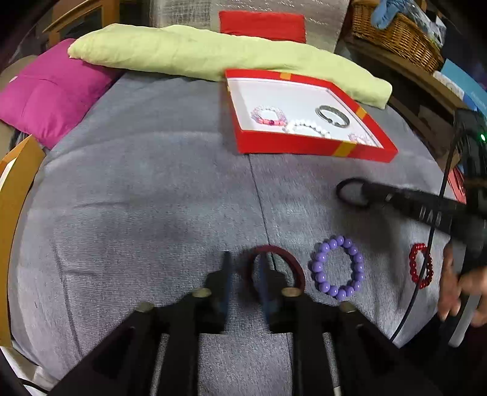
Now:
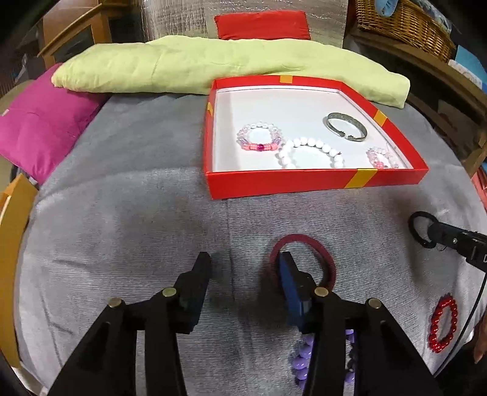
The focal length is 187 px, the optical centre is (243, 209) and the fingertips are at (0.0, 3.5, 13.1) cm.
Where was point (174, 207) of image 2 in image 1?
[206, 158]
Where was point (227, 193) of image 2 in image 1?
[252, 148]
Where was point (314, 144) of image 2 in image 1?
[309, 125]
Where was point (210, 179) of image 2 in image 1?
[239, 136]
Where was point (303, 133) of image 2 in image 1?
[301, 117]
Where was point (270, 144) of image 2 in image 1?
[278, 121]
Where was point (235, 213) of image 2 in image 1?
[256, 163]
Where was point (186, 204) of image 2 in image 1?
[215, 156]
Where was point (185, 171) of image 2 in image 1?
[211, 135]
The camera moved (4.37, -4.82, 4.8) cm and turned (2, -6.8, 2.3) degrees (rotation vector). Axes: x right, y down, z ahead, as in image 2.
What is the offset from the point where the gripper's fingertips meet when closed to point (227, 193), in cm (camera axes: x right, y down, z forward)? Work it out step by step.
Match in image 1: (252, 148)
Lens distortion: small
With the camera's turn undone = (252, 148) rotated by (-2, 6.8, -2.3) degrees = (272, 154)
Disparity in x = 272 - 227 = 45 px
Pixels from centre = 272 - 243 = 29 px
Depth = (focal length * move right - pixels from centre * move ahead) / disparity = (187 * 4.37 - 29 * 4.8) / 45 = (817.19 - 139.2) / 45 = 677.99 / 45 = 15.1 cm
Right of the camera = (x - centre x) * depth / focal length = (227 - 243) * 15.1 / 187 = -1.3 cm
Down from the camera = (y - centre y) * depth / focal length = (193 - 209) * 15.1 / 187 = -1.3 cm
From the fingertips = (right, down, depth) - fingertips = (-1.3, -1.3, 15.1) - (0.0, 3.5, 13.1) = (-1.3, -4.8, 2.0) cm
Would closing now pinch that exact spot? no
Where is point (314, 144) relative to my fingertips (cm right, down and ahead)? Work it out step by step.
Match in image 1: (309, 125)
Lens distortion: too large to triangulate
Depth by eye: about 18.4 cm
Right of the camera: about 7.7 cm
Down from the camera: about -7.1 cm
From the fingertips = (right, down, depth) - fingertips = (7.7, -7.1, 18.4) - (0.0, 3.5, 13.1) = (7.7, -10.6, 5.3) cm
Would closing now pinch that exact spot? no
